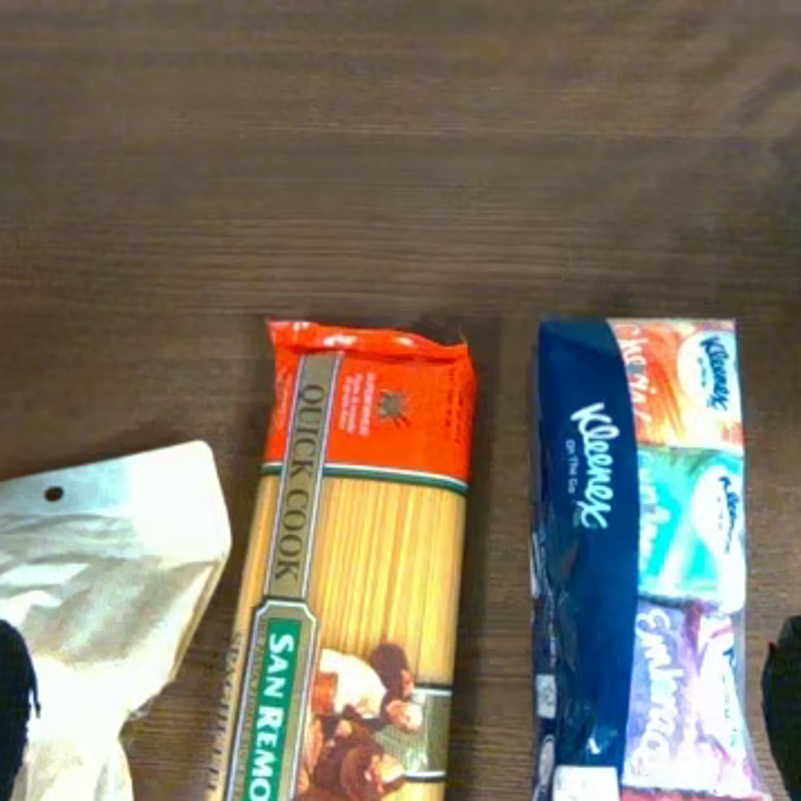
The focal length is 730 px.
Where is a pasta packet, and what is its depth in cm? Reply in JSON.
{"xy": [345, 623], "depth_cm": 26.4}
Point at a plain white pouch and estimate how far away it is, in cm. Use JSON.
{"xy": [77, 551], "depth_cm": 28.9}
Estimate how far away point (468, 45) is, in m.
0.406
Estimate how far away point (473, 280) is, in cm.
35.0
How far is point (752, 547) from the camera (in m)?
0.296
